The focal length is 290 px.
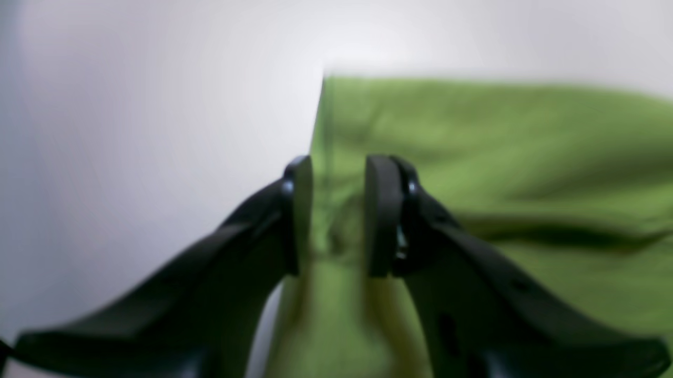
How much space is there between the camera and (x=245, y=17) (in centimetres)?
18.1

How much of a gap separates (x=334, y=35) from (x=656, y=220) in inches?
8.19

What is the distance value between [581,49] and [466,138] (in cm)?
8.8

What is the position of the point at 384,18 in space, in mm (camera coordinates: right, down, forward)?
(26, -108, 177)

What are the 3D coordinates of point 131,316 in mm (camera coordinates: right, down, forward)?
(-36, 21, 48)

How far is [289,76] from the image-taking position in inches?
6.88

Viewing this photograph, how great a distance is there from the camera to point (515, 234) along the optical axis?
0.147m

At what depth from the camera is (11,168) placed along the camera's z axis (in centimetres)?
17.1

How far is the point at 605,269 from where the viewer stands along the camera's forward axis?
14.7cm

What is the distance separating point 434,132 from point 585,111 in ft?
0.284

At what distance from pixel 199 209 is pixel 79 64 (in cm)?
12.8

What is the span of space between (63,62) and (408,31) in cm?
22.2

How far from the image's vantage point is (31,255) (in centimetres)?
16.4

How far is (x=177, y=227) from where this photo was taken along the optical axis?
6.50 inches

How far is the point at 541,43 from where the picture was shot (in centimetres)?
16.9

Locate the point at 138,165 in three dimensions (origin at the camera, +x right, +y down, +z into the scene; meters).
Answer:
(-0.125, -0.016, 0.173)

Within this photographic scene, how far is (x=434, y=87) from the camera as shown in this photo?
0.553ft
